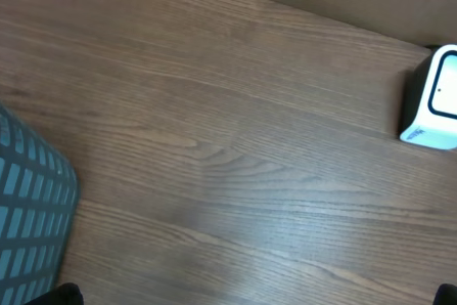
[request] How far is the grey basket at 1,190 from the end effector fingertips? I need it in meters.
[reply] 0.25 m
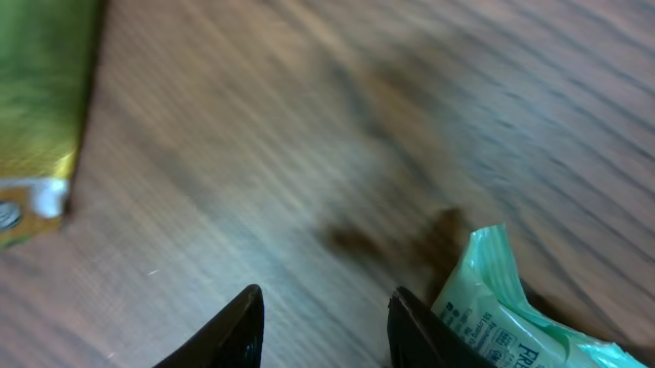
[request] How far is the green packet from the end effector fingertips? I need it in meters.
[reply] 0.05 m
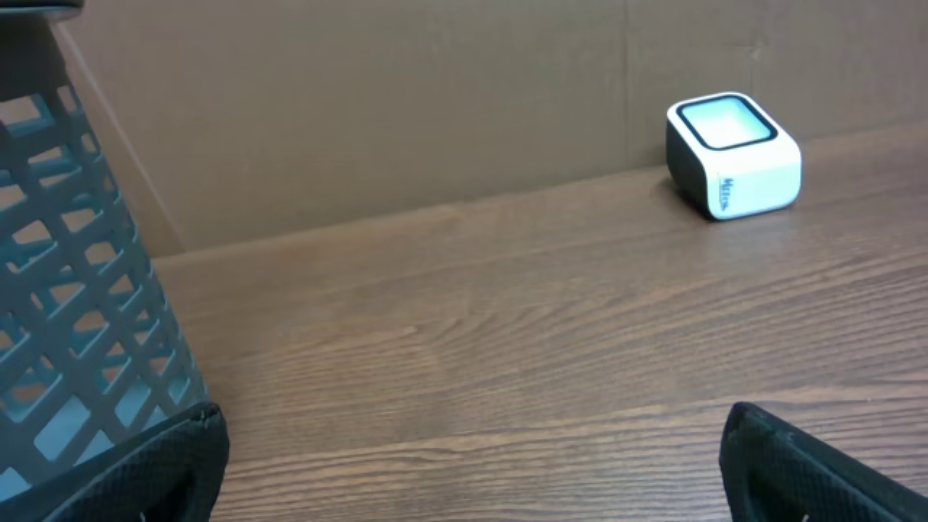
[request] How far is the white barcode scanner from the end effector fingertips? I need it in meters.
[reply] 0.44 m
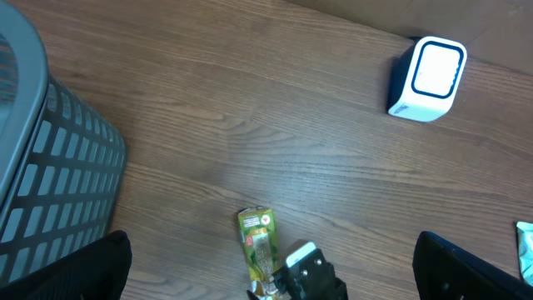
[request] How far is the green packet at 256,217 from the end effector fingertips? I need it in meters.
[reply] 0.33 m
